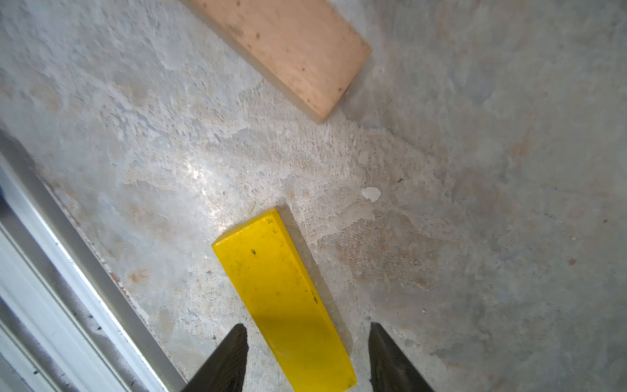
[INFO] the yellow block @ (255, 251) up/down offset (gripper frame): 3.1 centimeters up.
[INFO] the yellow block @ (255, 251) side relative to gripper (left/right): Left.
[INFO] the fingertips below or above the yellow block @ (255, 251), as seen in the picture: Below.
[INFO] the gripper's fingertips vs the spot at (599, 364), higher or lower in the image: Higher.
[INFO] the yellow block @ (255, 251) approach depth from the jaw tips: 1.3 centimeters.
